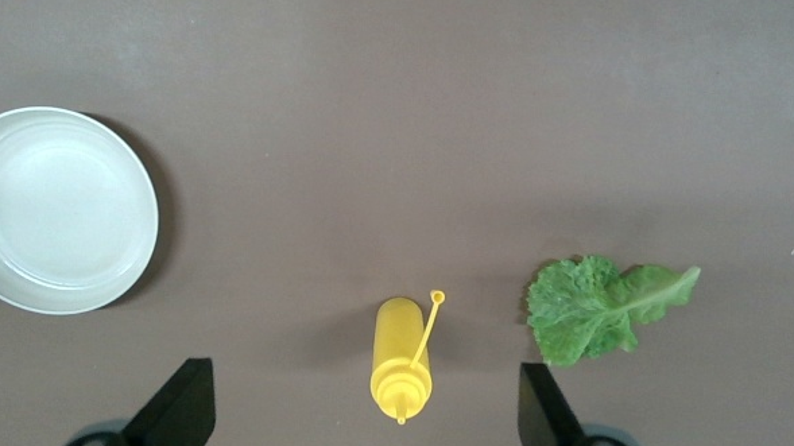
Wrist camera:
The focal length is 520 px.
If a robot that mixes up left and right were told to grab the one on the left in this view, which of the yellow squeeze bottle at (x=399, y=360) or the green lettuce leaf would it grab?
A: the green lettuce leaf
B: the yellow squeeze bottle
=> A
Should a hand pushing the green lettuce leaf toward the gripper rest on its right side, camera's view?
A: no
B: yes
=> B
